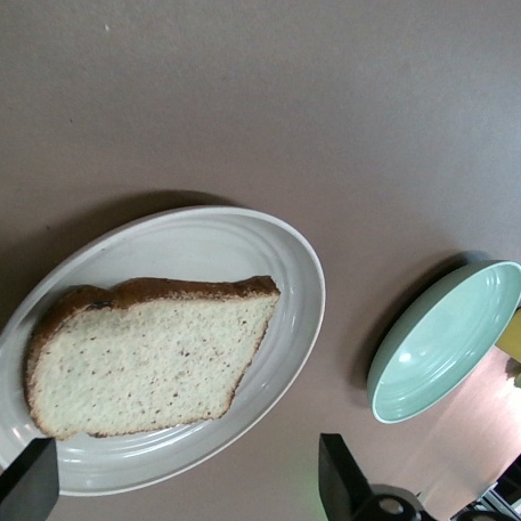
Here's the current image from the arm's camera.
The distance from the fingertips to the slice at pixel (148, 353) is 0.082 m.
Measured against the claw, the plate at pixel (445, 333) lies right.
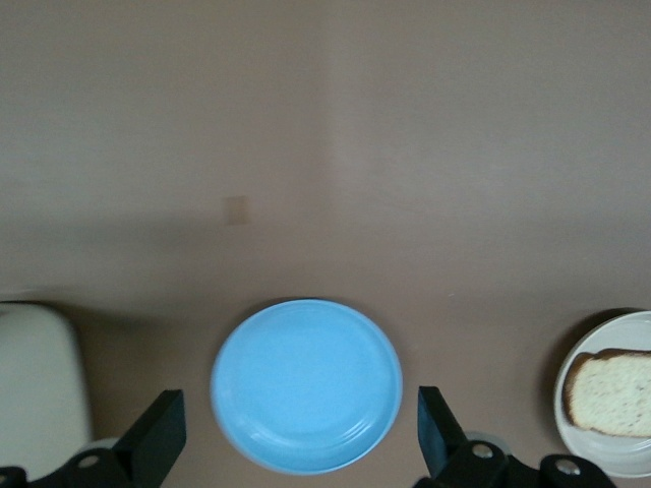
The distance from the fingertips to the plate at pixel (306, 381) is 0.282 m.
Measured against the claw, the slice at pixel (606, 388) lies right.
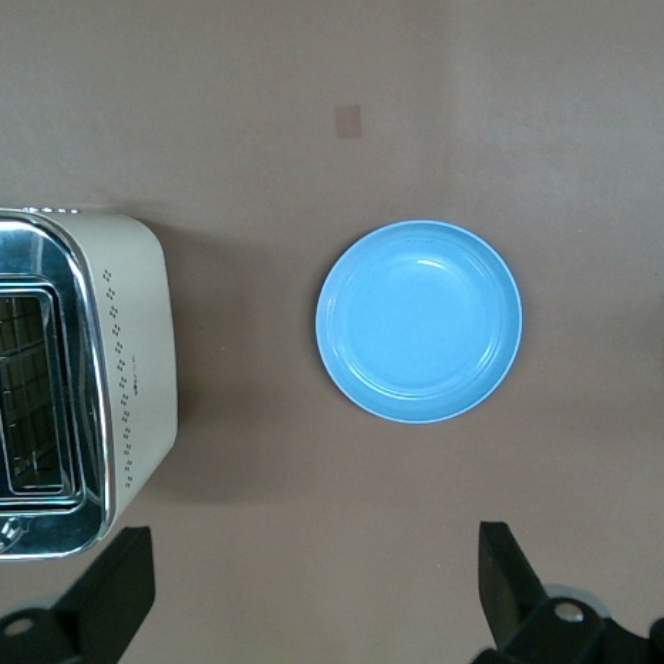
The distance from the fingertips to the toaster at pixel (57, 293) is 0.280 m.
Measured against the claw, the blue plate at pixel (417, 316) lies right.
